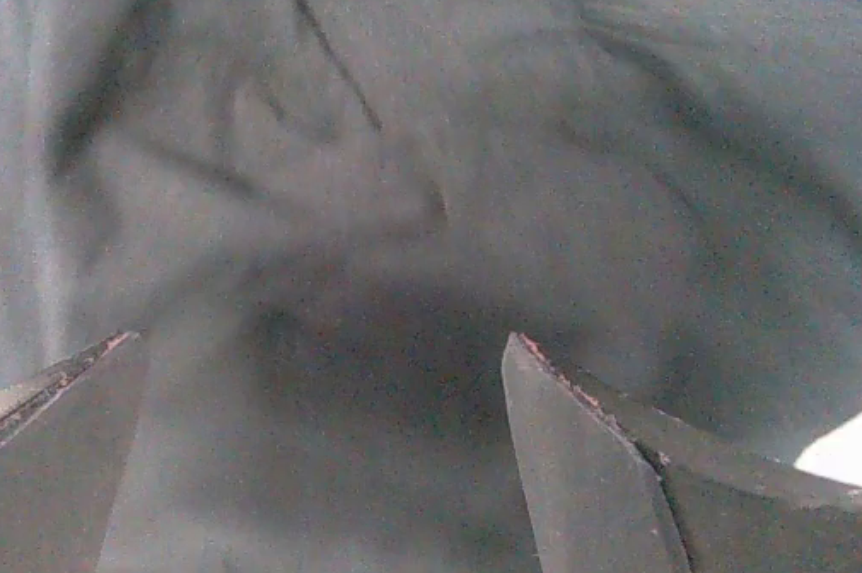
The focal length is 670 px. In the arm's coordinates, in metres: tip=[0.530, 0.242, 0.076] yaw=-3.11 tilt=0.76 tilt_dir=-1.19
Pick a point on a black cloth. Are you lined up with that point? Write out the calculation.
Black cloth: at (267, 149)
Going straight down, the gripper lands at: (380, 306)
Error right in the picture ≈ -0.034 m
Error up in the picture ≈ 0.044 m
Picture right, in the arm's axes = (cos(yaw), sin(yaw)) = (cos(-3.11), sin(-3.11)) = (-1.000, -0.032)
Picture up, in the arm's axes = (-sin(yaw), cos(yaw)) = (0.032, -1.000)
Move = error right × picture right + error up × picture up = -0.034 × (-1.000, -0.032) + 0.044 × (0.032, -1.000) = (0.035, -0.043) m
New position = tip + move = (0.530, 0.242) + (0.035, -0.043) = (0.565, 0.199) m
Distance to move = √(0.035² + (-0.043)²) = 0.055 m
Lined up (within 0.02 m)? 0.055 ≥ 0.02, so no
